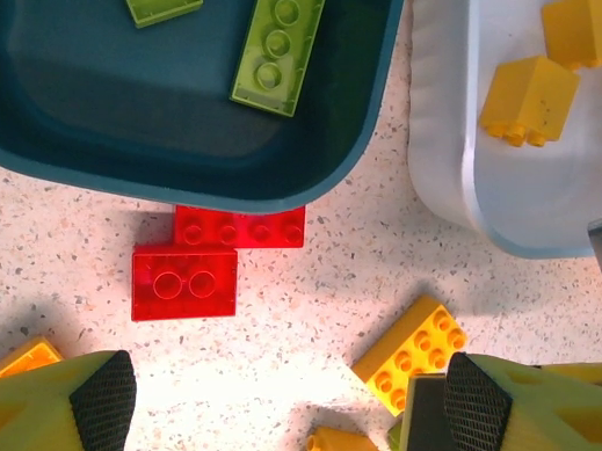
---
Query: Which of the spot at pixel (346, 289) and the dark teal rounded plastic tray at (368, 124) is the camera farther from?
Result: Between the spot at pixel (346, 289) and the dark teal rounded plastic tray at (368, 124), the object deeper in the scene is the spot at pixel (346, 289).
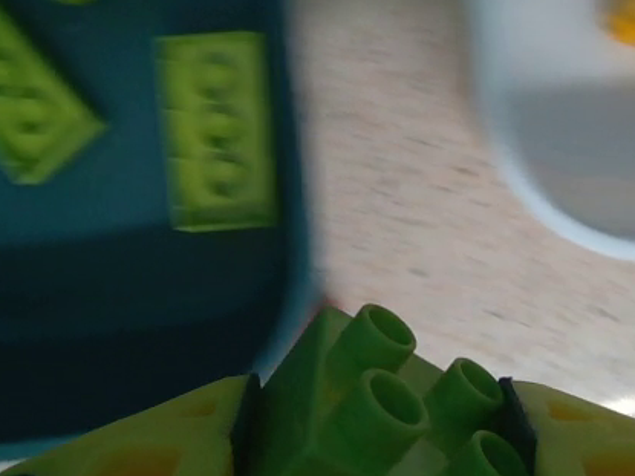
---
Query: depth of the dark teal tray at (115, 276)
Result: The distance between the lens and the dark teal tray at (115, 276) is 22.2 centimeters.
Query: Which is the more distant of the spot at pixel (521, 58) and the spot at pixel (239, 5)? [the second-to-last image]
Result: Of the pair the spot at pixel (521, 58) and the spot at pixel (239, 5), the one farther out is the spot at pixel (521, 58).
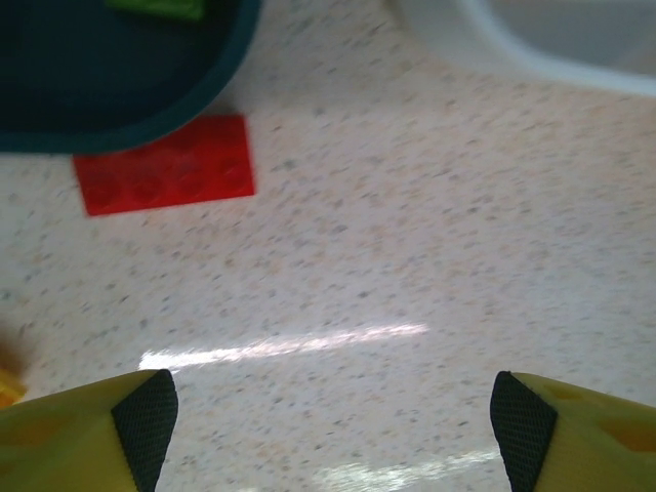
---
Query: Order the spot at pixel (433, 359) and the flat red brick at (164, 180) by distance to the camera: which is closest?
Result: Measured from the camera, the closer of the spot at pixel (433, 359) and the flat red brick at (164, 180) is the flat red brick at (164, 180).
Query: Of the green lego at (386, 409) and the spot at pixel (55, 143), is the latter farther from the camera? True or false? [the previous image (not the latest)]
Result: True
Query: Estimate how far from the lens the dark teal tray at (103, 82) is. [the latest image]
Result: From where the picture was taken, the dark teal tray at (103, 82) is about 14.8 centimeters away.
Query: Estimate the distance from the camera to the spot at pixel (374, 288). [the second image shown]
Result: The spot at pixel (374, 288) is at a depth of 22.0 centimeters.
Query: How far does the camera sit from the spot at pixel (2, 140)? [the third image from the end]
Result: The spot at pixel (2, 140) sits 14.6 centimeters from the camera.
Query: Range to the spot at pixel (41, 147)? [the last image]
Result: Along the camera's viewing axis, the spot at pixel (41, 147) is 9.7 centimeters out.
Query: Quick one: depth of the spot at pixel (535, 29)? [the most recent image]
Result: The photo places the spot at pixel (535, 29) at a depth of 18.5 centimeters.
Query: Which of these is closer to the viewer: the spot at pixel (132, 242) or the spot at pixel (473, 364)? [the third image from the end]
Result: Of the spot at pixel (132, 242) and the spot at pixel (473, 364), the lower depth value goes to the spot at pixel (473, 364).
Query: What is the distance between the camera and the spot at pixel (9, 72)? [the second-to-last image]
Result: Measured from the camera, the spot at pixel (9, 72) is 20.0 centimeters away.
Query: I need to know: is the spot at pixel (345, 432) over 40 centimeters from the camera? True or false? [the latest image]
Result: False
